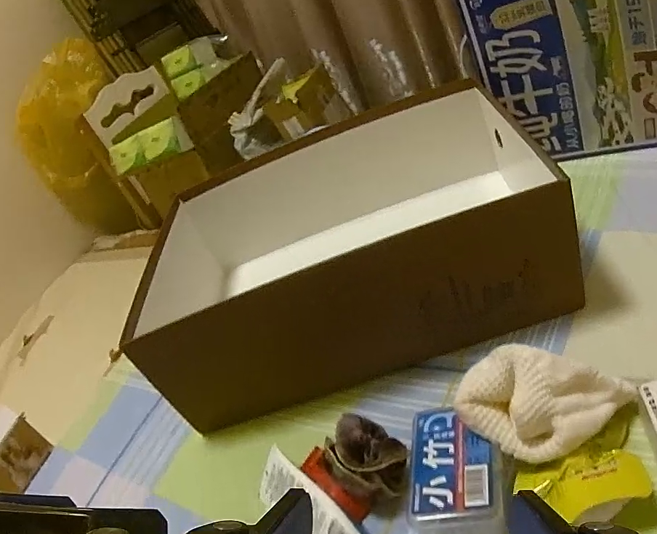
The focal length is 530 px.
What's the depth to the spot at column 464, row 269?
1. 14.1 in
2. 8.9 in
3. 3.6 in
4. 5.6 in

1

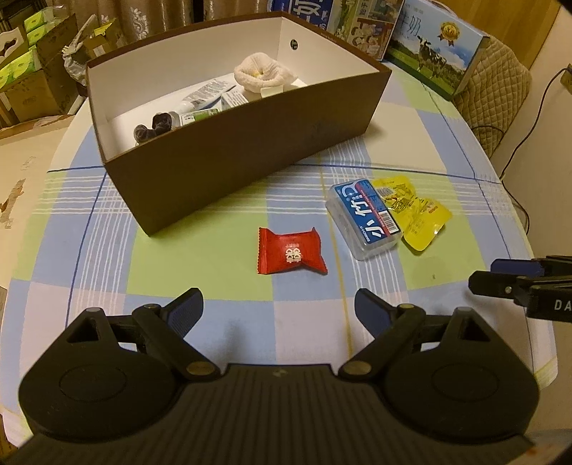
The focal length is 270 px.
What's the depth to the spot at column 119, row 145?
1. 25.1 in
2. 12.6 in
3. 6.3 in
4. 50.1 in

2

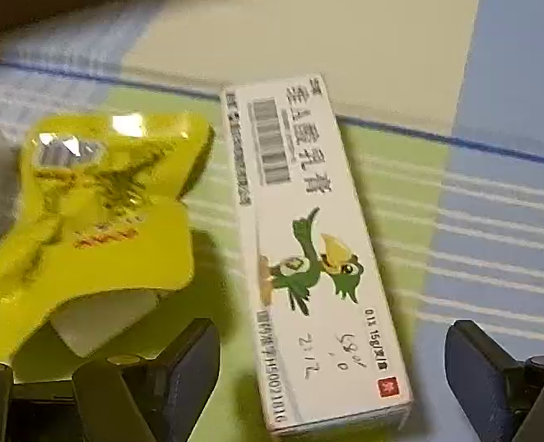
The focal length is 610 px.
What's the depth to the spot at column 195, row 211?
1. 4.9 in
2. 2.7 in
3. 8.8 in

3

